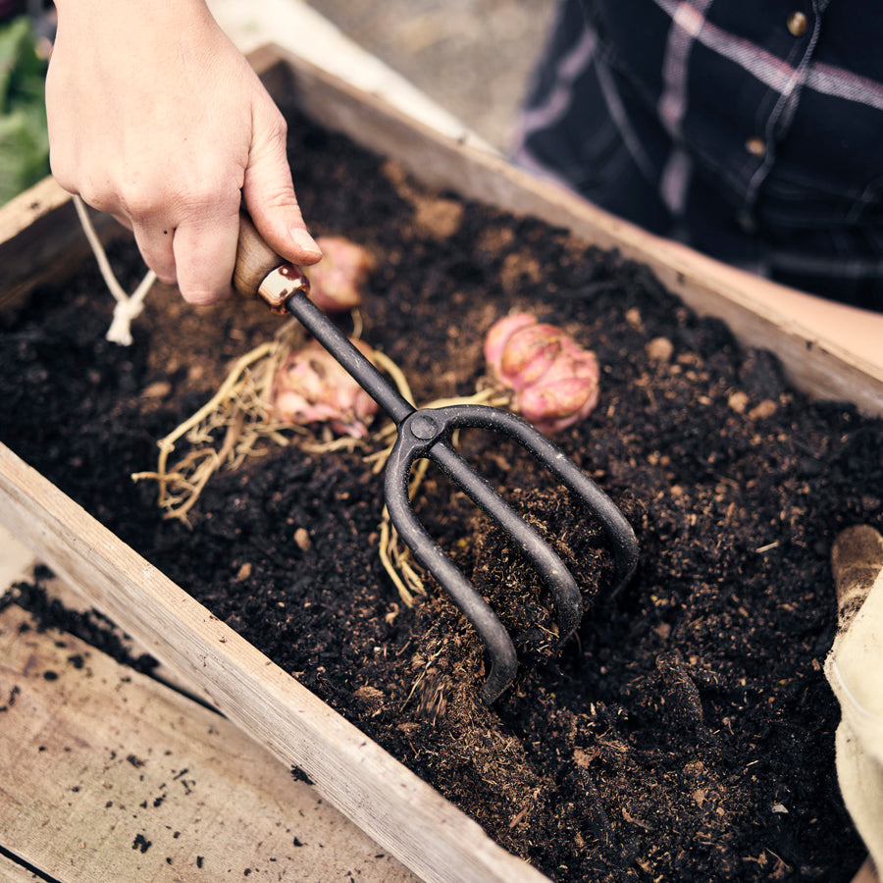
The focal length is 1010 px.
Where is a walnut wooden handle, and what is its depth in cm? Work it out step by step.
Position in the image: (252, 259)
Edges: (247, 215), (253, 296)
Size in the image = √((253 - 247)² + (296 - 215)²) = 81 px
Actual size ≈ 2.9 cm
Distance = focal length · actual size / size in the image = 1010 · 2.9 / 81 = 36.2 cm
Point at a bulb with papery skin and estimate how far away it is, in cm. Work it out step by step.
Position in the image: (543, 371)
Edges: (494, 323), (586, 416)
Size in the image = √((586 - 494)² + (416 - 323)²) = 131 px
Actual size ≈ 5.1 cm
Distance = focal length · actual size / size in the image = 1010 · 5.1 / 131 = 39.3 cm
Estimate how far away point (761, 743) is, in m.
0.35
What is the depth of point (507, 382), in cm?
40.5
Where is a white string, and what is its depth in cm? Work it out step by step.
Position in the image: (111, 281)
Edges: (77, 196), (130, 343)
Size in the image = √((130 - 77)² + (343 - 196)²) = 156 px
Actual size ≈ 6.4 cm
Distance = focal length · actual size / size in the image = 1010 · 6.4 / 156 = 41.4 cm
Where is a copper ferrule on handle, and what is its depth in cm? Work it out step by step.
Position in the image: (283, 286)
Edges: (264, 301), (302, 271)
Size in the image = √((302 - 264)² + (301 - 271)²) = 48 px
Actual size ≈ 1.7 cm
Distance = focal length · actual size / size in the image = 1010 · 1.7 / 48 = 35.8 cm
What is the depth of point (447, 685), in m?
0.34
